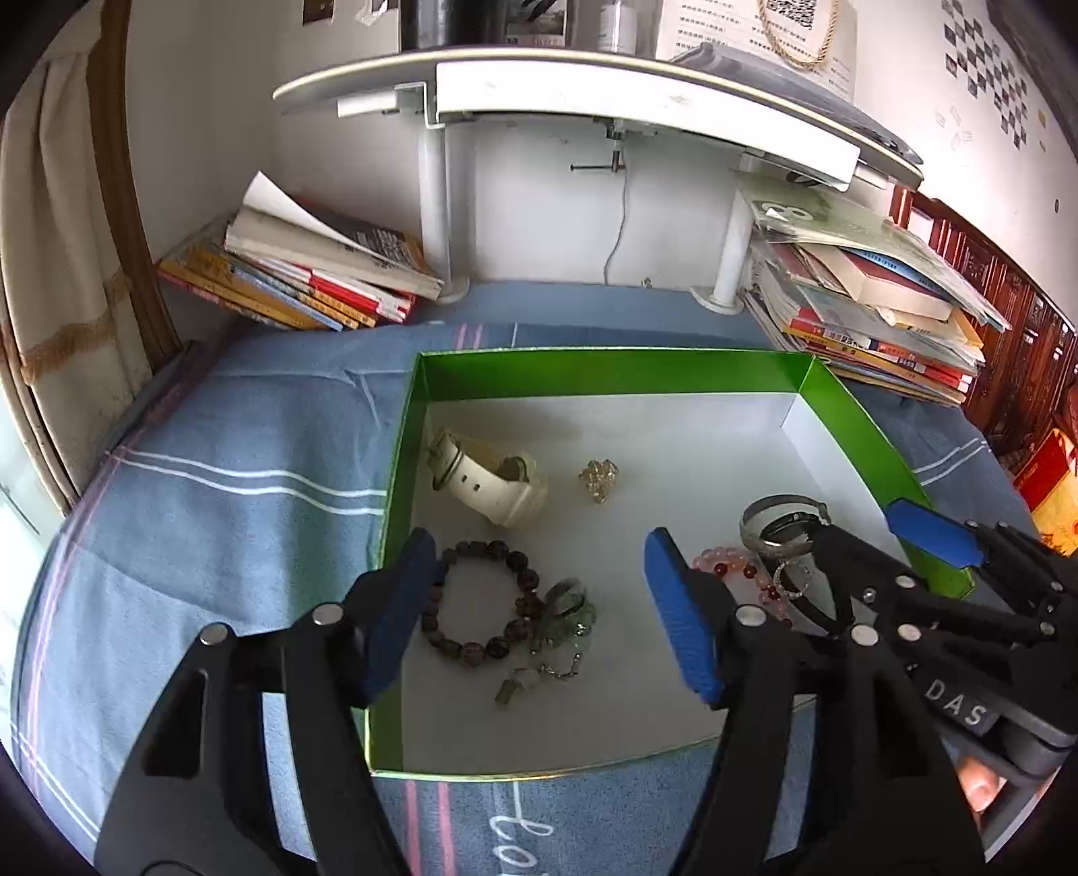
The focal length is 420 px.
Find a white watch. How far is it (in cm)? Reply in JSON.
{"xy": [503, 488], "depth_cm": 18.3}
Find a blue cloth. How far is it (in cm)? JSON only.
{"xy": [237, 506], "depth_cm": 22.0}
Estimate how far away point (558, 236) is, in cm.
47.4
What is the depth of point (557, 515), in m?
0.232
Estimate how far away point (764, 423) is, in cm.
27.6
